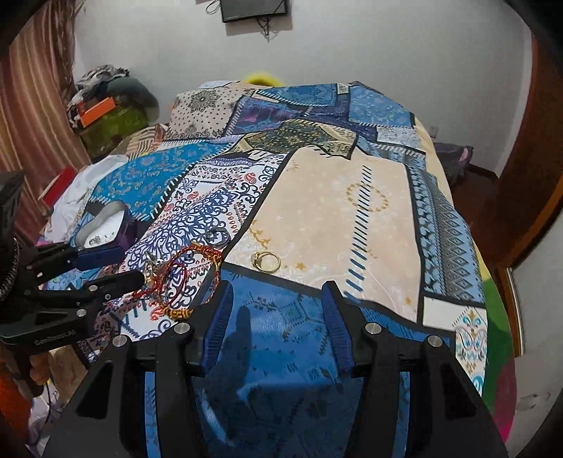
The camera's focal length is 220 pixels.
### Is it the case that point (353,181) lies farther from the camera than point (336,114)? (Y/N)
N

### What's the camera's distance to point (387,196)?
Seen from the camera, point (387,196) lies at a depth of 24.0 cm.

### From where the camera stands, is point (177,299) or point (200,166) closer?
Out of point (177,299) and point (200,166), closest to the camera is point (177,299).

### If I drew a straight line from point (220,109) to point (269,240), how long would it be?
The estimated distance from point (269,240) to point (220,109) is 53.5 cm.

### Depth of point (220,109) from the viewer?
Point (220,109) has a depth from the camera of 54.4 cm.

